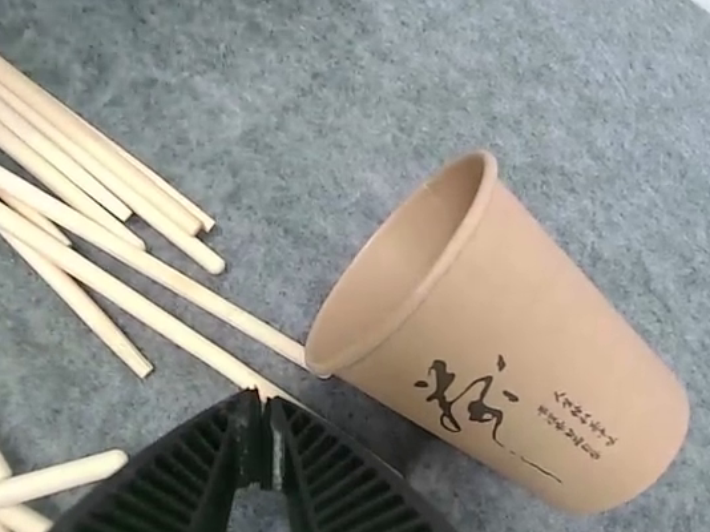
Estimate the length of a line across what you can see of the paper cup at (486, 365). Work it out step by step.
Physical span ≈ 8.6 cm
Edge pixels: (375, 232), (606, 509)
Span in the image = sqrt((606 - 375)^2 + (509 - 232)^2) = 361 px
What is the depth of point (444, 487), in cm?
16.2
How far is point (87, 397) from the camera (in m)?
0.15
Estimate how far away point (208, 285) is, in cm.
15.8
